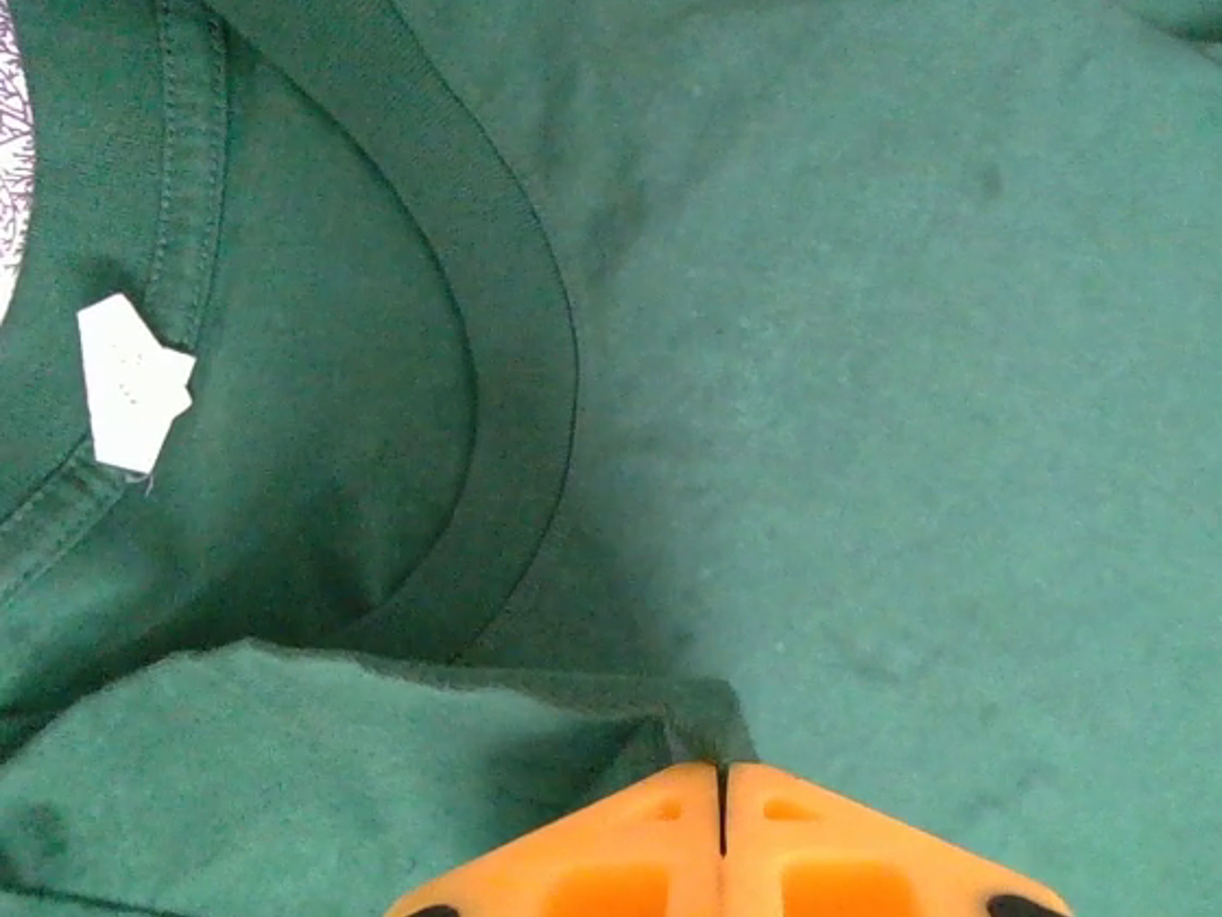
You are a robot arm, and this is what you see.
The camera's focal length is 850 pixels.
### If the hand sits mid-frame, which side of it, right or left, has less room to spare because of the white tag at (138, 378)?
(a) right (b) left
b

### If the camera panned left, would the green cloth at (983, 284)'s distance from the centre of the view grow?
(a) yes (b) no
a

